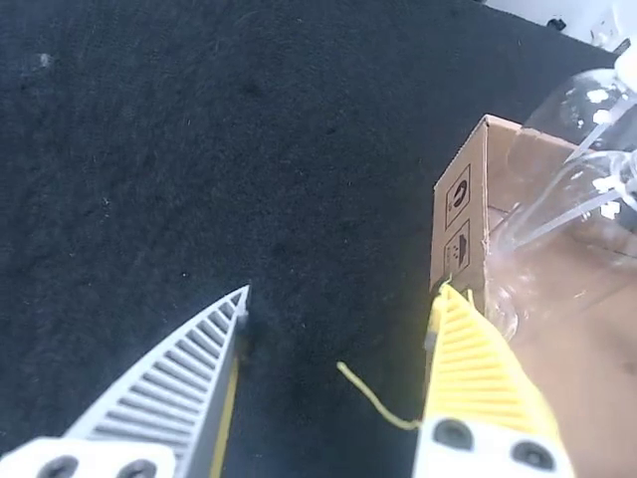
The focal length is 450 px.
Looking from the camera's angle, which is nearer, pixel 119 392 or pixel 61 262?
pixel 119 392

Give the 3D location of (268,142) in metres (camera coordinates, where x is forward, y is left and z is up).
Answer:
(0.235, 0.020, 0.047)

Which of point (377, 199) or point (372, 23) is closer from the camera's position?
point (377, 199)

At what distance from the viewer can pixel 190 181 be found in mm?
212

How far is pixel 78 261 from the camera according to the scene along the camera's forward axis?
0.591 feet

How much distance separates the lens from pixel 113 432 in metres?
0.079

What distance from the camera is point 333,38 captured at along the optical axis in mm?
298

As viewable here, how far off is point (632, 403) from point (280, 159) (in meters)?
0.190

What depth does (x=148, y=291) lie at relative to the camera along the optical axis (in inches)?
7.10

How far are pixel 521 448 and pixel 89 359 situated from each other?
144 millimetres

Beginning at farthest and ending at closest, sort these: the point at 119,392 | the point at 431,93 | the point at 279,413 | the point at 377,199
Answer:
the point at 431,93 → the point at 377,199 → the point at 279,413 → the point at 119,392

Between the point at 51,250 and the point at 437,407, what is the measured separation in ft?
0.521

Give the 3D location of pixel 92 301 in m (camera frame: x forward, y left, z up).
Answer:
(0.174, 0.082, -0.026)

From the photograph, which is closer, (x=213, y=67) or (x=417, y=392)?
(x=417, y=392)

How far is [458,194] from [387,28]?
18.2cm

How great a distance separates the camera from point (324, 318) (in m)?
0.192

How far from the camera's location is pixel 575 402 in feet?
0.604

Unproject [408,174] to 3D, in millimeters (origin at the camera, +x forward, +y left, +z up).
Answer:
(246, -55, 32)

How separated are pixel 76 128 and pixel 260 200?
0.092 m

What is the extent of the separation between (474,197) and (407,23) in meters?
0.209

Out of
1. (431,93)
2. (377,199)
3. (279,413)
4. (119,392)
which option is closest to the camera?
(119,392)

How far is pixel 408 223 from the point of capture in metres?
0.228

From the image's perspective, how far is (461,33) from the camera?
33.8 centimetres
